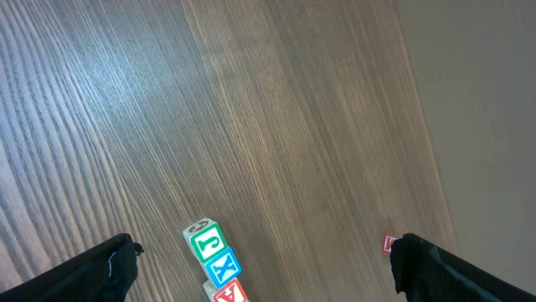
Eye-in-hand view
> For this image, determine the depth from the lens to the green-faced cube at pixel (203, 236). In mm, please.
Estimated at 257 millimetres.
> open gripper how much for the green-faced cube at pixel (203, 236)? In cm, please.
Approximately 3 centimetres.
